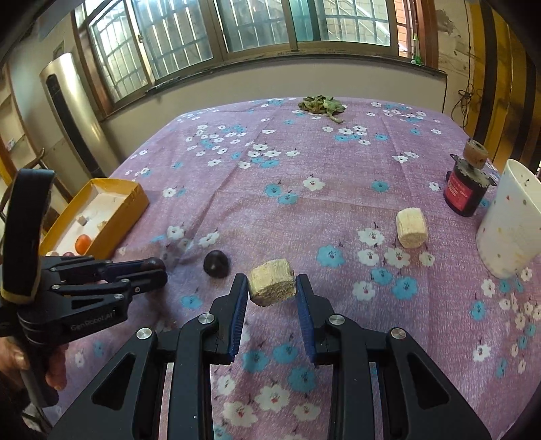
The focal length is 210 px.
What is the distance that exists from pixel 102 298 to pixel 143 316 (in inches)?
3.56

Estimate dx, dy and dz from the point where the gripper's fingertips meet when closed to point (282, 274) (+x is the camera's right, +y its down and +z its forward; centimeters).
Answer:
(0.6, -1.0, -1.5)

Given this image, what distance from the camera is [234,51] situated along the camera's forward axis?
3.197 feet

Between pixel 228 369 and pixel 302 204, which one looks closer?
pixel 228 369

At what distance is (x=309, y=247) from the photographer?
0.20 metres

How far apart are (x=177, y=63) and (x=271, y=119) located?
4.781 feet

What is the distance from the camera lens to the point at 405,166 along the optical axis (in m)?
0.25

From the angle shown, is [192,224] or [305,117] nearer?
[192,224]

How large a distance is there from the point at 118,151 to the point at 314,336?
7.709 feet

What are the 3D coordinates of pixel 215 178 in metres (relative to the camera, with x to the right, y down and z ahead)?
(-0.081, -0.071, 0.302)

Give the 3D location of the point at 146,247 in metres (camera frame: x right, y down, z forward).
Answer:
(-0.151, 0.027, 0.226)

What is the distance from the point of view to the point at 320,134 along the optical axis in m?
0.34

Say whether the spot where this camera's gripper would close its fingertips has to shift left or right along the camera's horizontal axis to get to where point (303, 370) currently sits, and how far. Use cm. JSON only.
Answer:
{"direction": "right", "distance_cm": 2.4}

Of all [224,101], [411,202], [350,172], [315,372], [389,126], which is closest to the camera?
[315,372]

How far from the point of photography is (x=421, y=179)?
0.755ft

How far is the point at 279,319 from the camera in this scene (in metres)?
0.16

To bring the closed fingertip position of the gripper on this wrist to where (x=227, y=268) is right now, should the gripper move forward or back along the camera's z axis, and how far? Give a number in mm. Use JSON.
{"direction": "forward", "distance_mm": 62}

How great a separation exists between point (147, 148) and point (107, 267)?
46.1 centimetres

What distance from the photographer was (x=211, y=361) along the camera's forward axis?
6.1 cm

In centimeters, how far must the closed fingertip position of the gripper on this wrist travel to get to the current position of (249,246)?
8.3

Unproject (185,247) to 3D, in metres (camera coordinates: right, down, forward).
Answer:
(-0.094, 0.025, 0.221)

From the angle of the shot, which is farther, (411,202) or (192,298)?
(411,202)

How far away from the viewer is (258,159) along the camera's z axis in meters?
0.32

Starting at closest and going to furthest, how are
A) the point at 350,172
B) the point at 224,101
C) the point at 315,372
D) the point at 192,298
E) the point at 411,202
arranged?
the point at 315,372 → the point at 192,298 → the point at 411,202 → the point at 350,172 → the point at 224,101

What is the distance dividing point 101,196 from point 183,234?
314mm

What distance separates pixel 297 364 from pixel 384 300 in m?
0.09

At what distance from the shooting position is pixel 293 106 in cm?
47.0
